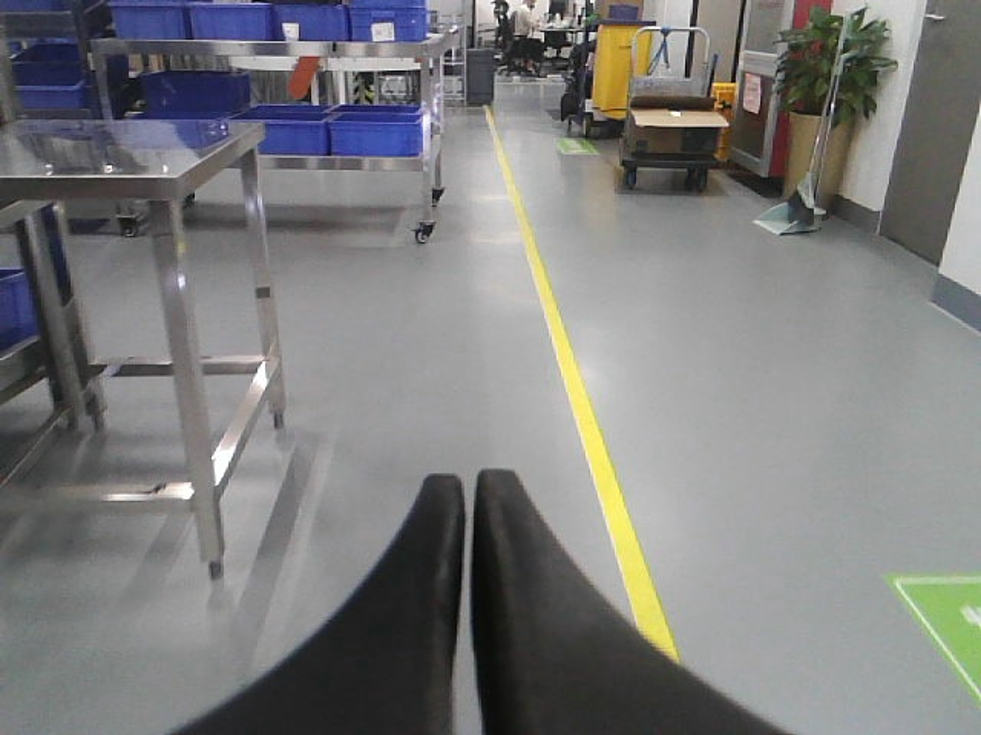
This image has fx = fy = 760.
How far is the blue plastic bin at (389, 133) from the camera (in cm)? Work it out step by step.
True size ≈ 42.4 cm
Edge pixels: (330, 133), (422, 133)
Apparent size = 422 - 330 = 92 px
Depth = focal length * true size / apparent size = 760 * 42.4 / 92 = 350.3 cm
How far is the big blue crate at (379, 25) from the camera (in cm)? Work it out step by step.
True size ≈ 33.2 cm
Edge pixels: (351, 25), (426, 25)
Apparent size = 426 - 351 = 75 px
Depth = focal length * true size / apparent size = 760 * 33.2 / 75 = 336.4 cm
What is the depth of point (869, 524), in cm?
164.6
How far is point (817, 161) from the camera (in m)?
3.782
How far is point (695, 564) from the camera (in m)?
1.522
